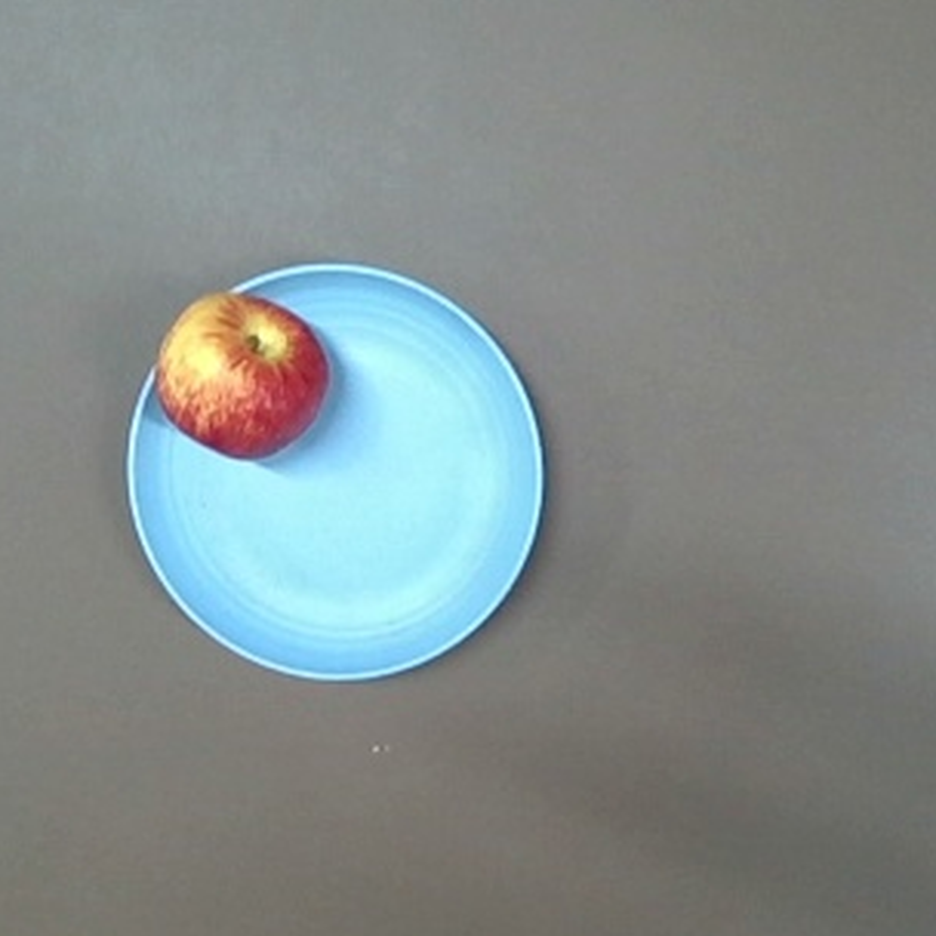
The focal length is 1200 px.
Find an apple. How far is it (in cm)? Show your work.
Pixel: (238, 374)
Edge pixels: (164, 337), (318, 414)
Apparent size = sqrt((318 - 164)**2 + (414 - 337)**2) = 172 px
Real size ~ 7.5 cm
Depth = focal length * real size / apparent size = 1200 * 7.5 / 172 = 52.3 cm
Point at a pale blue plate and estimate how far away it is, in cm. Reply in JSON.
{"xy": [374, 524], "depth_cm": 60.0}
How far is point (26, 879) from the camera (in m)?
0.639
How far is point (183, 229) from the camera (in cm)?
58.5
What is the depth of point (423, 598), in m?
0.605
